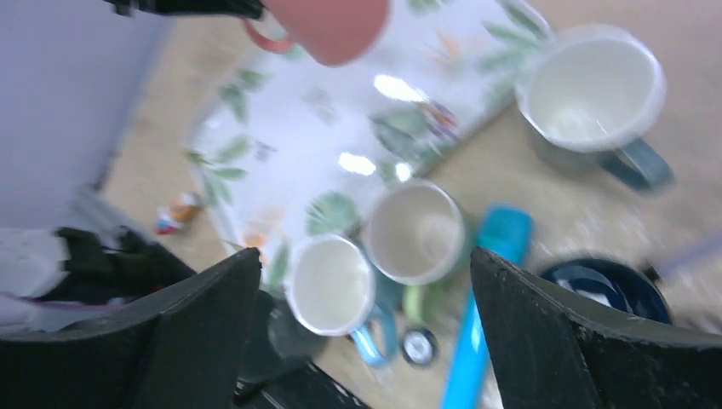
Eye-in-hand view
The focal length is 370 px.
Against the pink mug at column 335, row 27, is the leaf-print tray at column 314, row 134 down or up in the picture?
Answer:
Down
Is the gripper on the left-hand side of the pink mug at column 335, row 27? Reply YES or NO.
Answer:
NO
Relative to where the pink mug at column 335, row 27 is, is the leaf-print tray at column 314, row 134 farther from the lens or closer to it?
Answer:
Farther
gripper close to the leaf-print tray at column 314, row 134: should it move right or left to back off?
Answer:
Right
